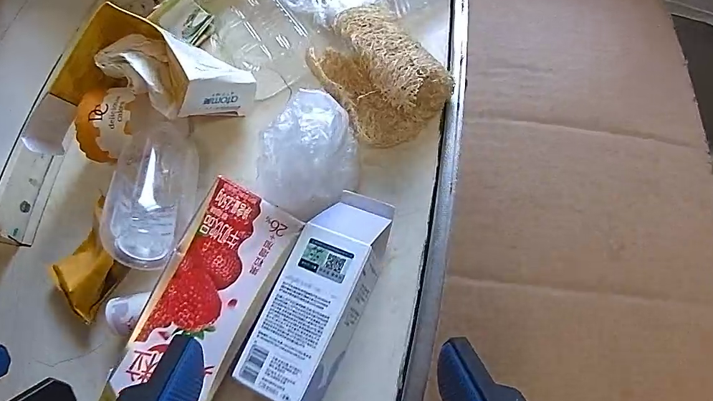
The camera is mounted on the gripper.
How much is the width of the balled plastic bag seen at <308, 151> in mm? Roughly is fine. -> 59
camera to the cardboard sheet seen at <583, 265> distance pls
Answer in mm. Roughly is fine. -> 204
